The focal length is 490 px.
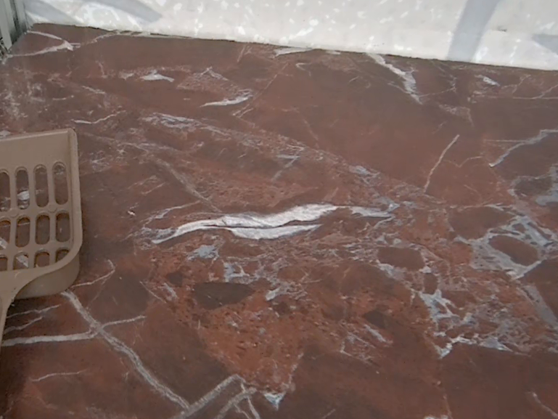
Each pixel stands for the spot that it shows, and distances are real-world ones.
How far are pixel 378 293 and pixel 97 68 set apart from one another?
9.83 inches

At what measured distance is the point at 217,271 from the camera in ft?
0.786

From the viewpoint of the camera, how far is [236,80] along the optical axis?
36.2cm

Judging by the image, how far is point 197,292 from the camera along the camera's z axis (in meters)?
0.229

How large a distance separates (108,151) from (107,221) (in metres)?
0.058

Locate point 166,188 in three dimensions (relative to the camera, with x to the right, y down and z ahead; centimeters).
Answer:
(-6.4, -1.1, 27.5)

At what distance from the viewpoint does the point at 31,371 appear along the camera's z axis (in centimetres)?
18.4

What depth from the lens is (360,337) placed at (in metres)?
0.229

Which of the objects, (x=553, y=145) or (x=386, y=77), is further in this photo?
(x=386, y=77)

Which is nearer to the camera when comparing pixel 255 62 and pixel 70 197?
pixel 70 197

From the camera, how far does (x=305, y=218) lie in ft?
0.903

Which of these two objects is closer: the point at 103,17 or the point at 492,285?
the point at 492,285

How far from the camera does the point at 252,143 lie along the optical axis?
31.6cm

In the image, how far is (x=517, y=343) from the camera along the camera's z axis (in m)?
0.242

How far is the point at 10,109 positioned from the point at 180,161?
0.131 m

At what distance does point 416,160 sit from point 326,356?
144 millimetres

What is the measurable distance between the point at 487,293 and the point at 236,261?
0.112m

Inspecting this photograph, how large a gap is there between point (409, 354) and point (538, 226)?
4.32 inches

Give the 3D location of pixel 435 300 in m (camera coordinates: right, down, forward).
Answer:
(0.065, 0.039, 0.250)

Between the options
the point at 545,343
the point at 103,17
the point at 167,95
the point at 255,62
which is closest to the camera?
the point at 545,343

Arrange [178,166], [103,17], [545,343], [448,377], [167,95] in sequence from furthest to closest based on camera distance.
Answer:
[103,17] > [167,95] > [178,166] > [545,343] > [448,377]

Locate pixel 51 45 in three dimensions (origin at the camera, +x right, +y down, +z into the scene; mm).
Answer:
(-183, -127, 372)

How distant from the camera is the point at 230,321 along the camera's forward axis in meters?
0.221
